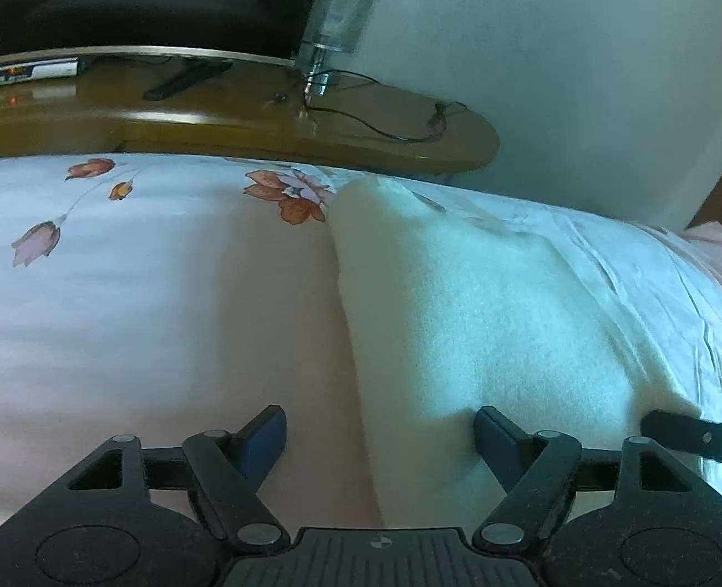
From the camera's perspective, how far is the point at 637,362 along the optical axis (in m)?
0.183

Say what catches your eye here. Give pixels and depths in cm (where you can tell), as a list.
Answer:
- garment [471, 320]: 15.9 cm
- drinking glass [340, 2]
- wooden shelf [269, 119]: 56.0 cm
- printed flowers [286, 196]: 25.8 cm

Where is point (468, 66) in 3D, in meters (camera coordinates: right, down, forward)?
(0.256, -0.559, 0.891)

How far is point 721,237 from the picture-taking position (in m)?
0.576

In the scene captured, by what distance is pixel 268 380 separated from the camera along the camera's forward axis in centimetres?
16.1

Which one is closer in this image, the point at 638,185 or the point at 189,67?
the point at 189,67

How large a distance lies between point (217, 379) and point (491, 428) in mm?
102

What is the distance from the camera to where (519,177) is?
114.8 cm

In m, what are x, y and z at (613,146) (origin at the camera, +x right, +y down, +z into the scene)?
(0.807, -0.487, 1.109)

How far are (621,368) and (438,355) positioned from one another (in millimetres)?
114

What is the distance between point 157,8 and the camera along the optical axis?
475mm

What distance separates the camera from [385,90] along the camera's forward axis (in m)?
0.831

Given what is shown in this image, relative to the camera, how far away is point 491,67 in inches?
35.38

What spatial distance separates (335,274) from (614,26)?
1.189 m

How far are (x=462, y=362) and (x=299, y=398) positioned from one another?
0.212ft

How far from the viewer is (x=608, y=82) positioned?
94.8 centimetres

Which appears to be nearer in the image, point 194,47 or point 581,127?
point 194,47

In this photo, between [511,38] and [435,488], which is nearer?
[435,488]
